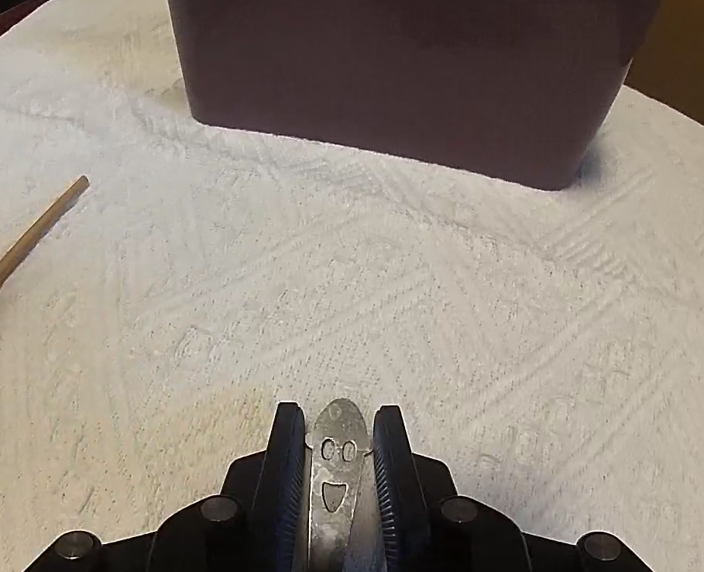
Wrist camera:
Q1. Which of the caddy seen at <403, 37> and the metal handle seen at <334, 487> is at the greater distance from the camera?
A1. The caddy.

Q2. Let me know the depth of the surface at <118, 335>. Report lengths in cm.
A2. 13.9 cm.

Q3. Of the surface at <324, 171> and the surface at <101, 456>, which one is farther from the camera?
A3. The surface at <324, 171>.

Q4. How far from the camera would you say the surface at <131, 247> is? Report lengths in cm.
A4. 15.9 cm.

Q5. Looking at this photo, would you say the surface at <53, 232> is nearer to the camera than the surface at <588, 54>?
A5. No.

